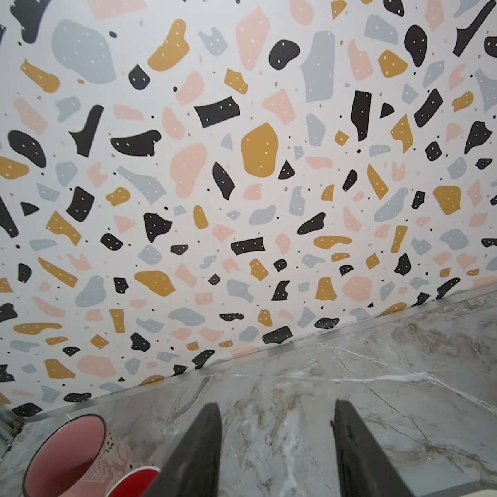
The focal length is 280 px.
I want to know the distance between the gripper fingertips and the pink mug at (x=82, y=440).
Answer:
15.4 inches.
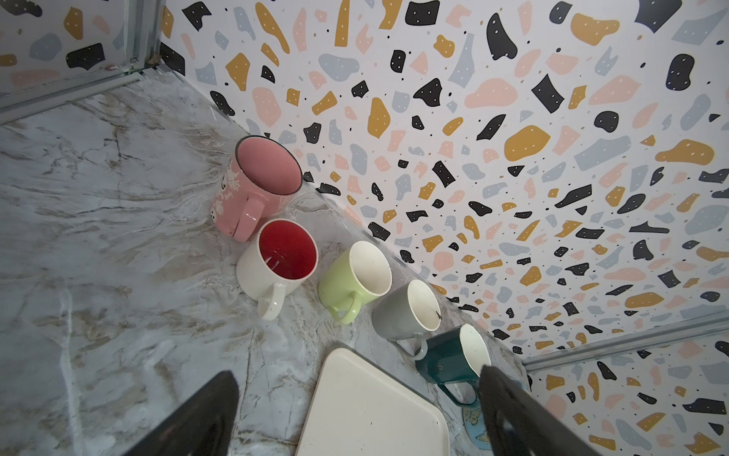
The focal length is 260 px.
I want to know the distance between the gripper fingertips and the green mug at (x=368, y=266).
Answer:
12.5 inches.
